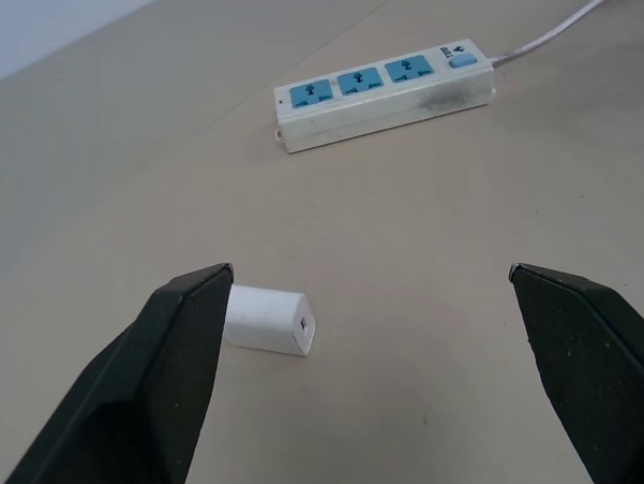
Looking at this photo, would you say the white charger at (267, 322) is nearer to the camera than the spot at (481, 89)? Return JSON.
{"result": true}
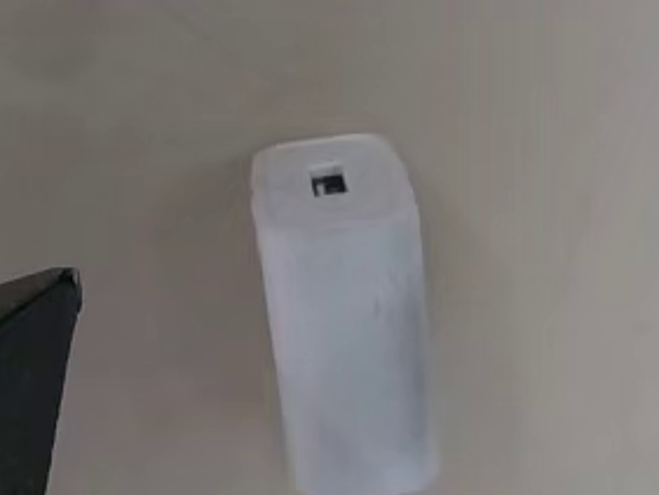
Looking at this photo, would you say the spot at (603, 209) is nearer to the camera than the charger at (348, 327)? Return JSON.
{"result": false}
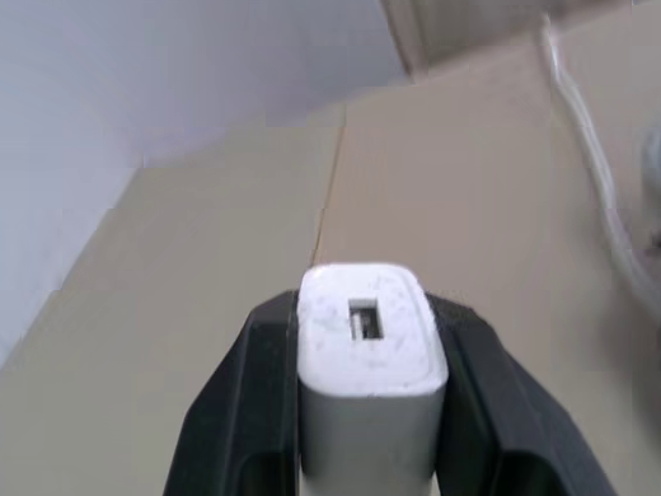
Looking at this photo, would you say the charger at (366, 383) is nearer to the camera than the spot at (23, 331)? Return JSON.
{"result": true}
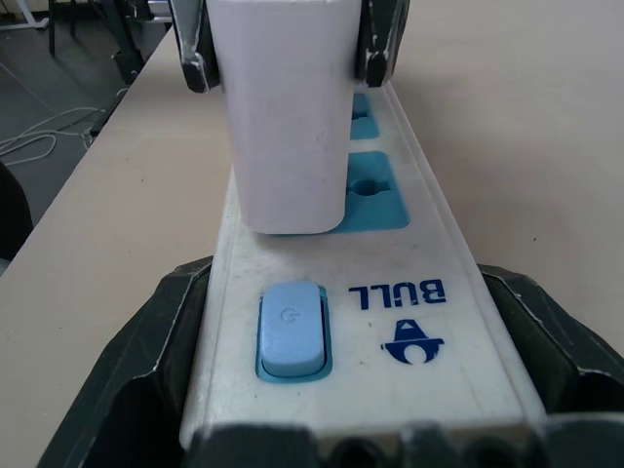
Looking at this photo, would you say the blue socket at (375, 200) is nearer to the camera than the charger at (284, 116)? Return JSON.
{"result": false}
